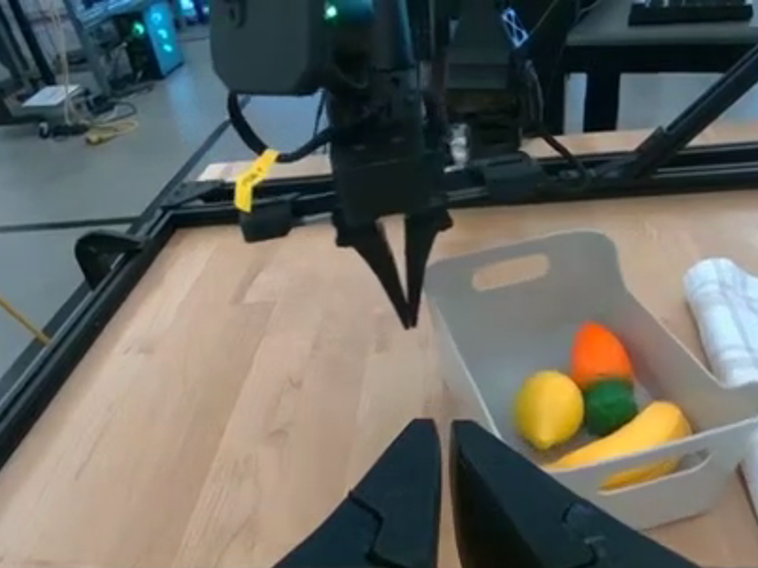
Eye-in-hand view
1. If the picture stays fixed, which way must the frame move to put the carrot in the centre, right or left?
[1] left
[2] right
2
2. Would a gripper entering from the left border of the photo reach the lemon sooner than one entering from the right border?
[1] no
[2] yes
1
